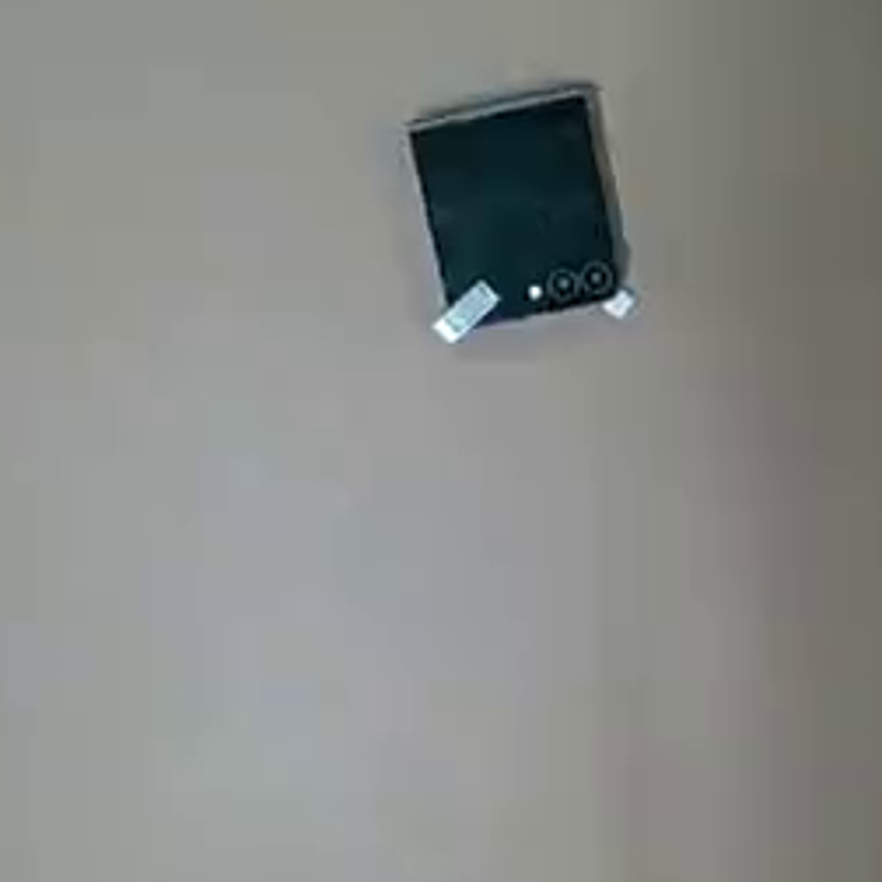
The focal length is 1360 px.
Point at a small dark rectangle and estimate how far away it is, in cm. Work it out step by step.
Location: (519, 197)
Opposite edges: (499, 98), (539, 312)
Apparent size = √((539 − 499)² + (312 − 98)²) = 218 px
True size ≈ 8.4 cm
Distance = focal length × true size ÷ apparent size = 1360 × 8.4 ÷ 218 = 52.4 cm
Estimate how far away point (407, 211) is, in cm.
54.7
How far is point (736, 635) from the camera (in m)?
0.580
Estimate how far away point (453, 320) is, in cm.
54.9
